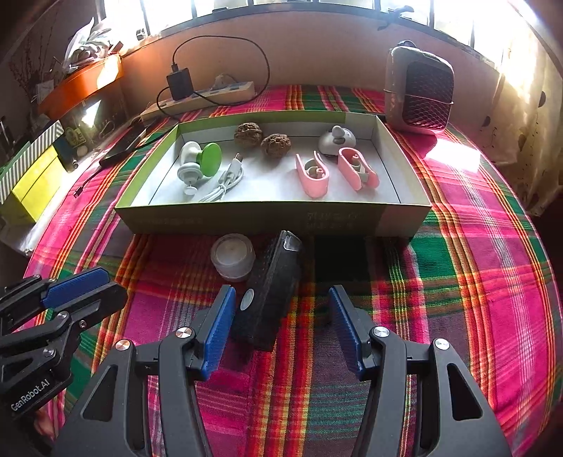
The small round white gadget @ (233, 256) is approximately 1.0 inches in width.
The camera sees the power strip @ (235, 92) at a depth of 13.2 inches.
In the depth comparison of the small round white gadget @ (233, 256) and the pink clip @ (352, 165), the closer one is the small round white gadget.
